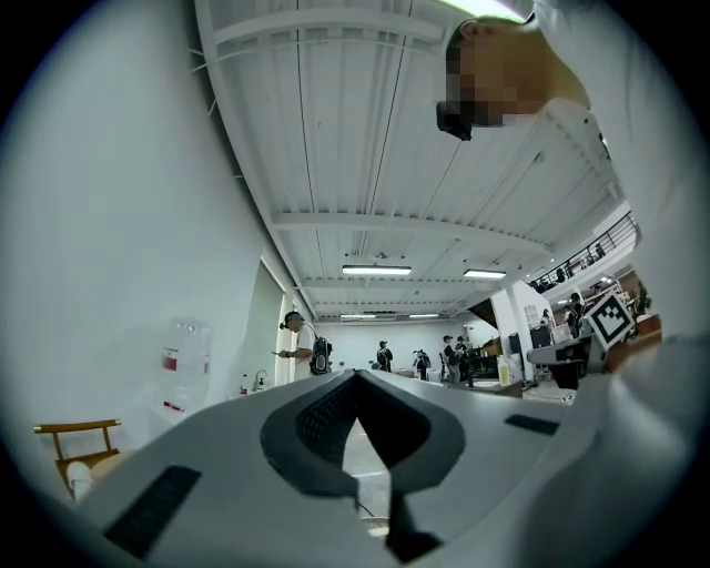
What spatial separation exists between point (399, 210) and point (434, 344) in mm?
4981

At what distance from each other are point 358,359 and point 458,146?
18.246ft

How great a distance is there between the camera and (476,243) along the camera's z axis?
8.669 ft

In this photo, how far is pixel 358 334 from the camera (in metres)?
5.471

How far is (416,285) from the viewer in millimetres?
4023

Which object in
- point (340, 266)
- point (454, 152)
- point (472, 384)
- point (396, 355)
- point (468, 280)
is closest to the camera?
point (454, 152)

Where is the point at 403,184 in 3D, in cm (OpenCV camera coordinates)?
(57.1, -120.3, 172.7)

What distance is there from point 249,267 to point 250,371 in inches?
49.98

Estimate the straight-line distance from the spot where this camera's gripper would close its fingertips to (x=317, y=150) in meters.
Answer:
1.905

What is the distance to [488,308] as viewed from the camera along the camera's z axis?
4992mm

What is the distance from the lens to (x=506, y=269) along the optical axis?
11.292 feet

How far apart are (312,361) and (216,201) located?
1720 millimetres

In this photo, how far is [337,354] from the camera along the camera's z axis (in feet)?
17.139

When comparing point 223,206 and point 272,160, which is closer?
point 223,206

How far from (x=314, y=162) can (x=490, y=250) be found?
3499 millimetres

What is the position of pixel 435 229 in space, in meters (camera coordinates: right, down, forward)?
(1.165, -0.838, 2.185)

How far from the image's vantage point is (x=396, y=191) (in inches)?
71.35

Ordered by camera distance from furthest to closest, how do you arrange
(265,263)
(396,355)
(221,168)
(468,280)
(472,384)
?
(396,355), (468,280), (265,263), (472,384), (221,168)

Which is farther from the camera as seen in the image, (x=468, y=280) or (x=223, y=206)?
(x=468, y=280)

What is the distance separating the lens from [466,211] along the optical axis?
6.652ft

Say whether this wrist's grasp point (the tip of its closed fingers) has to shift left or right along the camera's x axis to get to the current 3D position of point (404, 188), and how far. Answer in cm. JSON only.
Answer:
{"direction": "right", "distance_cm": 58.7}

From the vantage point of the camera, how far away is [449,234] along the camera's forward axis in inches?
88.15

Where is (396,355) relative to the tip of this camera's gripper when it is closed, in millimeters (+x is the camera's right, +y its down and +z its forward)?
(1391, 2221, 5098)

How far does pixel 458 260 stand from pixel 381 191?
2393 millimetres

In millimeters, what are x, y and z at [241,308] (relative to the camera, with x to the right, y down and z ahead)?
(-1216, 234, 1585)

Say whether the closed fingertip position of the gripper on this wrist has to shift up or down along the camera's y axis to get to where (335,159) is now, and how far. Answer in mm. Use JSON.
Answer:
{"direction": "up", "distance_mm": 1362}

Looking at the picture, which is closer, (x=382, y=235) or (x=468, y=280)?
(x=382, y=235)
